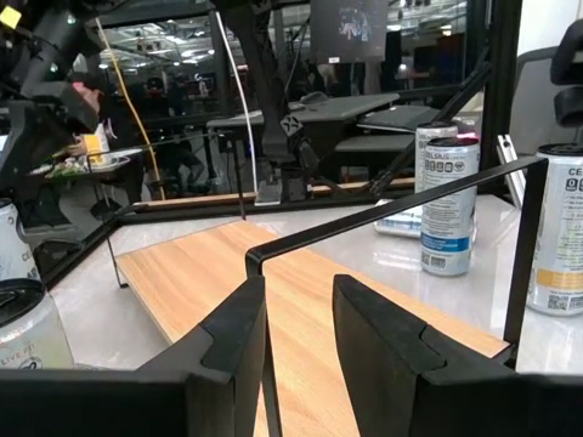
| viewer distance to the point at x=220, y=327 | 0.07m |
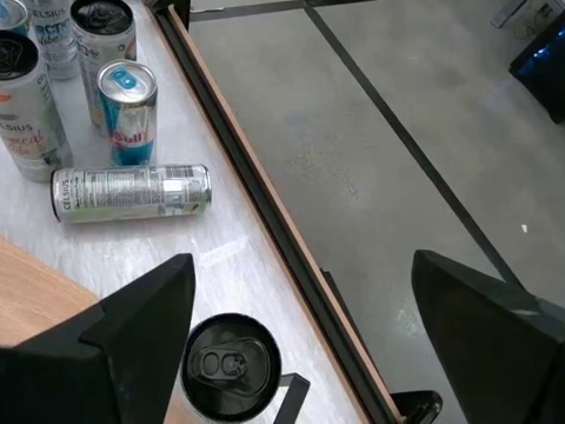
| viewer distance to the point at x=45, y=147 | 0.36m |
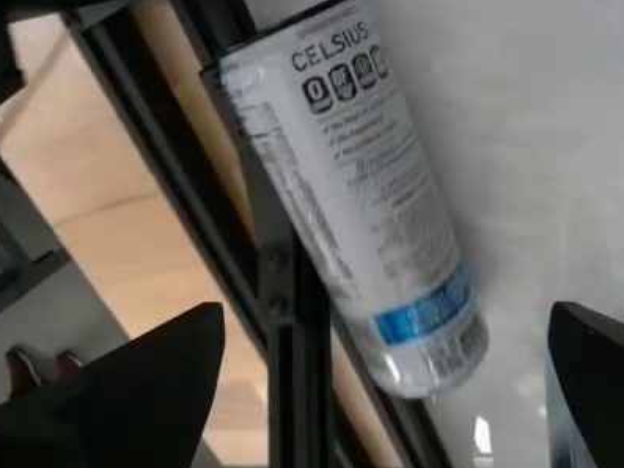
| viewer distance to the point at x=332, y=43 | 0.16m |
